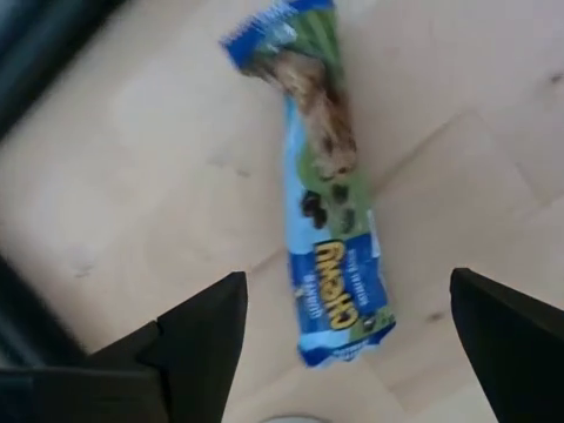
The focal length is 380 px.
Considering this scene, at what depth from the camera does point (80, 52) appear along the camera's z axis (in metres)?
0.162

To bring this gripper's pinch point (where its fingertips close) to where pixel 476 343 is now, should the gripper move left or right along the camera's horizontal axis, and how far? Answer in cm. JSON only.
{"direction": "right", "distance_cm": 2.8}

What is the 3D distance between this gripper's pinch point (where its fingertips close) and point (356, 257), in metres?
0.026

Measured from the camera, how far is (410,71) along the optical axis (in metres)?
0.136

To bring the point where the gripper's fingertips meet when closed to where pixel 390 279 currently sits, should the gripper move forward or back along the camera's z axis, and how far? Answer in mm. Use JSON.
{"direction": "forward", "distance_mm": 45}

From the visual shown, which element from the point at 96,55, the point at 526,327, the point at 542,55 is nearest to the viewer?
the point at 526,327

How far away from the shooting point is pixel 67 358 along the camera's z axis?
0.187 m

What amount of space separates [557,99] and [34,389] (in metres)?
0.160

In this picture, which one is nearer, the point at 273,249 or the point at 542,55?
the point at 542,55

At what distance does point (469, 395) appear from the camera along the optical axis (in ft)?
0.512

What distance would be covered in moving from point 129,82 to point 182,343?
0.423ft

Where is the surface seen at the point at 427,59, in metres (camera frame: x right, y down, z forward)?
(0.052, -0.055, 0.134)

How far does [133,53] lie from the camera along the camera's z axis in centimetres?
15.8

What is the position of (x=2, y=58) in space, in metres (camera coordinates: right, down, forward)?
(-0.109, -0.060, 0.157)

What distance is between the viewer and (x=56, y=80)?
0.168 metres

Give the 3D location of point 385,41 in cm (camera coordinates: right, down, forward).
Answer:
(3.8, -6.2, 13.6)

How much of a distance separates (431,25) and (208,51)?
0.275 feet

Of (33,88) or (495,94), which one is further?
(33,88)

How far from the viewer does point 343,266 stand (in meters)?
0.132

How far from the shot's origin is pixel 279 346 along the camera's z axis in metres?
0.172

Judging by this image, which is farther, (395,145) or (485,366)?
(395,145)

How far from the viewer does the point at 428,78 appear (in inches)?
5.30

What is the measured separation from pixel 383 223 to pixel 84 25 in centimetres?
14.2

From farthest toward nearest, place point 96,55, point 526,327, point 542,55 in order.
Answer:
1. point 96,55
2. point 542,55
3. point 526,327

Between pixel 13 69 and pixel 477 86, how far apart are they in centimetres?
17.8

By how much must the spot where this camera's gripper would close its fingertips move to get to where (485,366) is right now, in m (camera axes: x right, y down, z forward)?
(0.029, 0.016, -0.025)

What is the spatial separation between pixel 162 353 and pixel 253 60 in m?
0.095
